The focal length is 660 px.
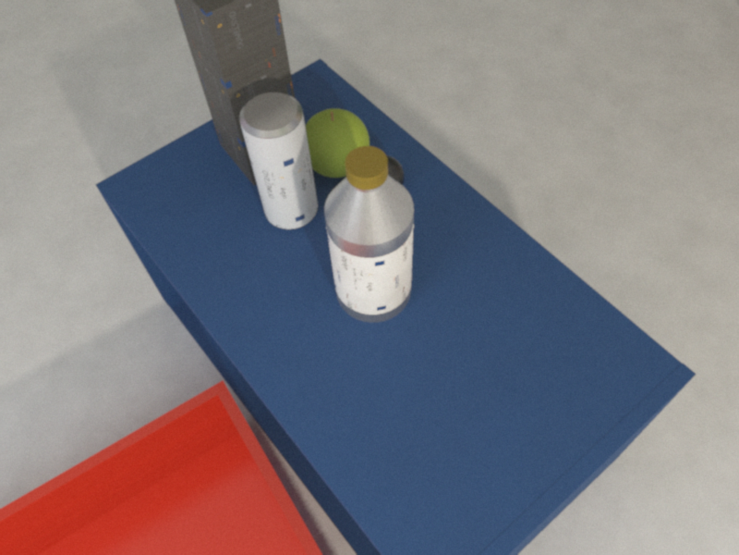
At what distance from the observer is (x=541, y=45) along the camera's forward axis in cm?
113.8

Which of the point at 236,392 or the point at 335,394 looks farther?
the point at 236,392

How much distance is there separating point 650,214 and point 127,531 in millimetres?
790

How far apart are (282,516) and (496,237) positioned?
387 millimetres

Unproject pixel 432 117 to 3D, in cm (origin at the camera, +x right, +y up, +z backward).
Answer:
(10.1, 25.6, -105.7)

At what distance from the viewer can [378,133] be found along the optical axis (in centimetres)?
71.8

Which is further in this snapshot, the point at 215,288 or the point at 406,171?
the point at 406,171

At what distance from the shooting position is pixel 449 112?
106.1 centimetres

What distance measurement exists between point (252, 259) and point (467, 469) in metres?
0.278

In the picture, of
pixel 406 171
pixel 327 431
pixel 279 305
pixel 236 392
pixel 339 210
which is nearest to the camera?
pixel 339 210

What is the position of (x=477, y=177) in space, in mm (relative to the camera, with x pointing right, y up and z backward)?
(160, 149, -988)

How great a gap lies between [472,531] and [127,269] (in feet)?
2.050

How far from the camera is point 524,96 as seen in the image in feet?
3.523

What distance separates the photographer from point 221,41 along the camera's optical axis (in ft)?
1.761

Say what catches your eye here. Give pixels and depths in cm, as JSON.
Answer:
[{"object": "can", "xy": [280, 158], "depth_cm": 56.4}, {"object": "bottle", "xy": [370, 238], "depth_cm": 49.0}]

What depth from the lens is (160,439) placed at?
0.690 m

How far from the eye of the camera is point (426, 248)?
63.6cm

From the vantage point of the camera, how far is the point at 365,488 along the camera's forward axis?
1.698 feet
